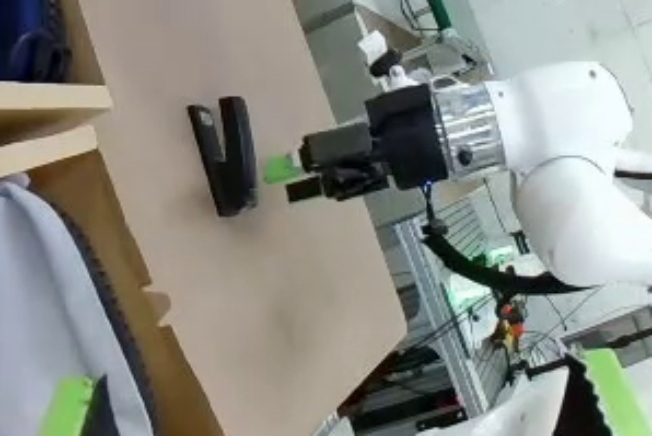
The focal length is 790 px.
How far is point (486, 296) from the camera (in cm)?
200.7
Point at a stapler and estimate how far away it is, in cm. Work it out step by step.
Position in the image: (230, 156)
Edges: (202, 163), (255, 149)
Apparent span = sqrt((255 - 202)^2 + (163 - 149)^2) = 55 px
True span ≈ 5.5 cm
Depth = focal length * true span / apparent span = 790 * 5.5 / 55 = 79.0 cm
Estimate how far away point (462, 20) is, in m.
2.325
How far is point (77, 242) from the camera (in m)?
0.427
